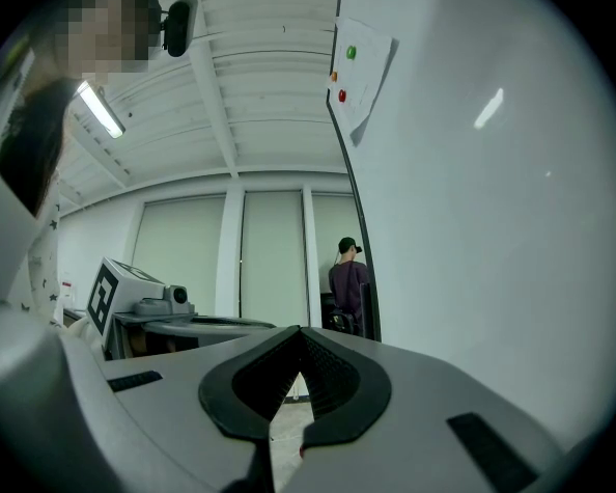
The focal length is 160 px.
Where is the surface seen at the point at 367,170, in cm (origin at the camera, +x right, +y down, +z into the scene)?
(10.5, -13.2, 25.1)

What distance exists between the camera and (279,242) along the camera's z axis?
6.825 feet

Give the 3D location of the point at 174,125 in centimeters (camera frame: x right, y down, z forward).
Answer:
(-169.9, -158.4, 131.8)

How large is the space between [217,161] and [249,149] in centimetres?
54.6

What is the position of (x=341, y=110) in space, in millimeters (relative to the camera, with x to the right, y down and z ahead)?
(86, -331, 309)

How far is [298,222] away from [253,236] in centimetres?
64.9

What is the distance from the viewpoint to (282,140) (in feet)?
6.206

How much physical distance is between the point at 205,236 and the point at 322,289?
1756 millimetres

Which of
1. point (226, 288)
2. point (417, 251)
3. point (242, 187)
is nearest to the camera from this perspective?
point (417, 251)

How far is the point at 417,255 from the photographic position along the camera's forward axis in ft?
0.523

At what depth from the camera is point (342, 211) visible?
2.325 metres

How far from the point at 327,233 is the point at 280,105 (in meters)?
1.727

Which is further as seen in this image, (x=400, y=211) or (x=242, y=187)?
(x=242, y=187)

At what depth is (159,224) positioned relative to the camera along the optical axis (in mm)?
1915

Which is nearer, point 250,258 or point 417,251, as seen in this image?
point 417,251

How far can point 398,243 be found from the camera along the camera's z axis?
0.191m

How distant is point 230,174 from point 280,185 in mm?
809

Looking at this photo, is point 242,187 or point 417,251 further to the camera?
point 242,187

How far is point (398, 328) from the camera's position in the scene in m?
0.183

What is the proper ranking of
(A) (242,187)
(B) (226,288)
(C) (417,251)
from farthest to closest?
(A) (242,187)
(B) (226,288)
(C) (417,251)

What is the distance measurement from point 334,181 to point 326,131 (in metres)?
0.726

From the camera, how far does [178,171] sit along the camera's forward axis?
1.899 meters

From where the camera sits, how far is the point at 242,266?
1.928 m
